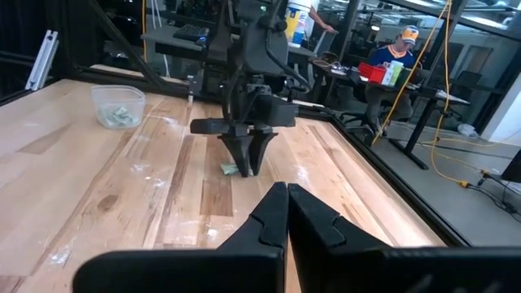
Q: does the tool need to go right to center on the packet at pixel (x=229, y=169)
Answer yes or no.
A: no
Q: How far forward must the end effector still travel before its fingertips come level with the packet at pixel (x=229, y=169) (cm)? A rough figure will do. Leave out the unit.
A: 30
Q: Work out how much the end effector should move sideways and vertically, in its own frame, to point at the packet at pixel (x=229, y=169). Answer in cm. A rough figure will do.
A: left: 7; down: 13
